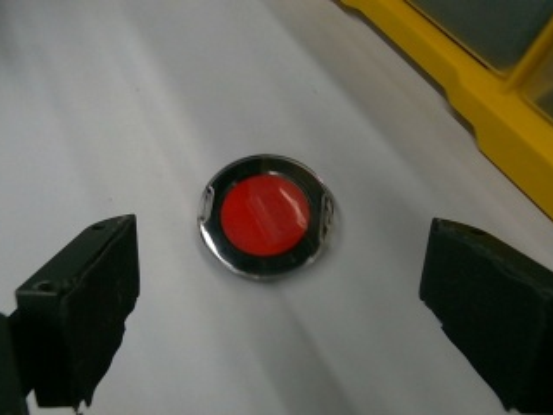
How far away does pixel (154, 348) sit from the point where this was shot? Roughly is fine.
Pixel (154, 348) sits about 0.16 metres away.
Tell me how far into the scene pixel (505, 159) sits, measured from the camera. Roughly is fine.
Around 0.18 metres.
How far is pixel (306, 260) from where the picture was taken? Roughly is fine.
The depth is 0.16 metres.
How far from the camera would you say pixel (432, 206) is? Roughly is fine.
0.18 metres from the camera.
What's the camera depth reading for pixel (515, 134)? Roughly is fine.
Estimated at 0.17 metres.
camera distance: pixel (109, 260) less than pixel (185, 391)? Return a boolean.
True
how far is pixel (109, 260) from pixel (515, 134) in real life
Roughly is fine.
Somewhere around 0.18 metres.
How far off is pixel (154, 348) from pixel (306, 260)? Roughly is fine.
0.08 metres
